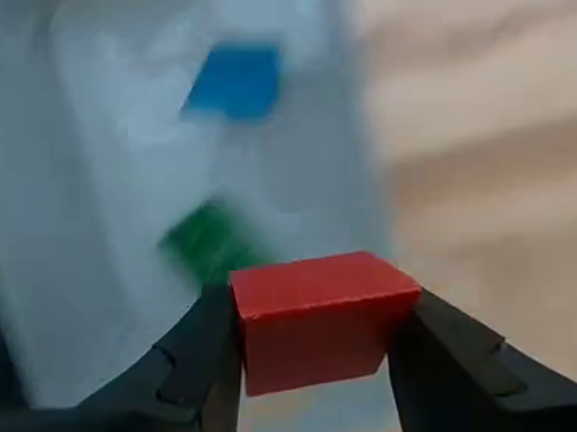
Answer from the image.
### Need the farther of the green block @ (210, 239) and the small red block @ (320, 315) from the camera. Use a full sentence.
Of the two, the green block @ (210, 239) and the small red block @ (320, 315), the farther is the green block.

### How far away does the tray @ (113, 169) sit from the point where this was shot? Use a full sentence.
Along the camera's viewing axis, the tray @ (113, 169) is 9.3 inches out.

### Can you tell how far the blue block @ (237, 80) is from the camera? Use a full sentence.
The photo places the blue block @ (237, 80) at a depth of 8.7 inches.

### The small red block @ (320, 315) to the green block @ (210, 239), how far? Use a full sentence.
The straight-line distance between the small red block @ (320, 315) and the green block @ (210, 239) is 6.3 inches.

